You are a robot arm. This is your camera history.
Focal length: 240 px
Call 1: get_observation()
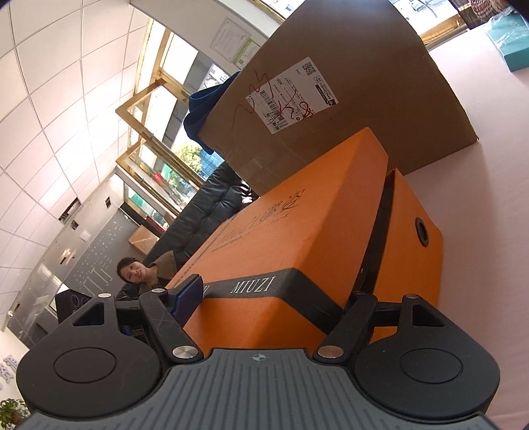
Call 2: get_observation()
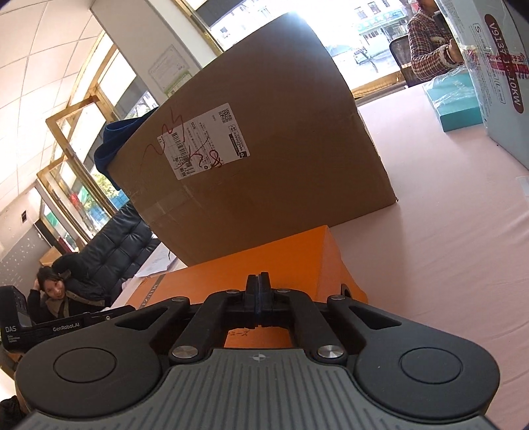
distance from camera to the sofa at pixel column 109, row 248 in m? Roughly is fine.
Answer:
1.8 m
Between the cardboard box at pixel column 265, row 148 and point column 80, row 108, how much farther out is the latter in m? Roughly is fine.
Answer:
2.0 m
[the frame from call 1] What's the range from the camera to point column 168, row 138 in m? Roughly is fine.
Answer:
3.9 m
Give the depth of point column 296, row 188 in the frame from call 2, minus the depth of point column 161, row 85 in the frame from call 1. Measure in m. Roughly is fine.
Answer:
-2.4 m
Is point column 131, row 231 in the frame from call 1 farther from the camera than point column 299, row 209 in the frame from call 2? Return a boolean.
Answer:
true
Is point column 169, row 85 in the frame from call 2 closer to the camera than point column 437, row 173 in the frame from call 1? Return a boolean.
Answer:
false
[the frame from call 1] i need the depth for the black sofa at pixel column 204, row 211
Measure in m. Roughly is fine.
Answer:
2.2 m
